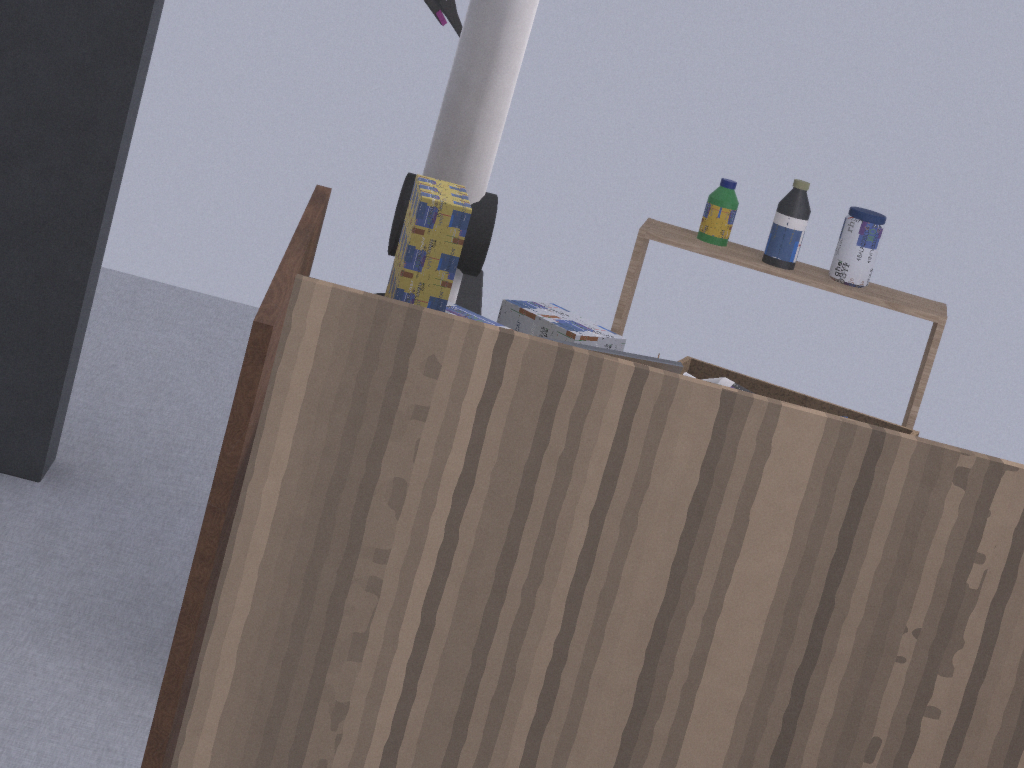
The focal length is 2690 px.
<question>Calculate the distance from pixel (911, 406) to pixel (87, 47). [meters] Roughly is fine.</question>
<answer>1.7m</answer>
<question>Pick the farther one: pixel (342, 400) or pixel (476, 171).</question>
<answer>pixel (476, 171)</answer>
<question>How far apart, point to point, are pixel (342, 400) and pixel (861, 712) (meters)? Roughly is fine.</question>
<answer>0.6m</answer>
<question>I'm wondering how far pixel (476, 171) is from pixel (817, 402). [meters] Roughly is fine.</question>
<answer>0.5m</answer>
